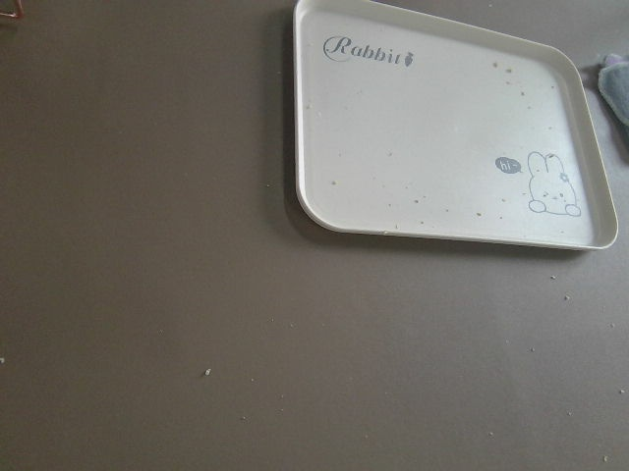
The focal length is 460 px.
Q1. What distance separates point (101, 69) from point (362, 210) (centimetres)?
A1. My estimate is 21.4 centimetres.

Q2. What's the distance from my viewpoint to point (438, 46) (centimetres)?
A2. 43.6 centimetres from the camera.

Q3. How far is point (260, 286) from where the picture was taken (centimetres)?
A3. Around 31.0 centimetres.

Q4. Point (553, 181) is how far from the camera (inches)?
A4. Close to 16.8 inches.

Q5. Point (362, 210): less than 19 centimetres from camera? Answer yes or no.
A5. No.

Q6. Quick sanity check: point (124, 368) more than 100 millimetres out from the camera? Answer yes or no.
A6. Yes.

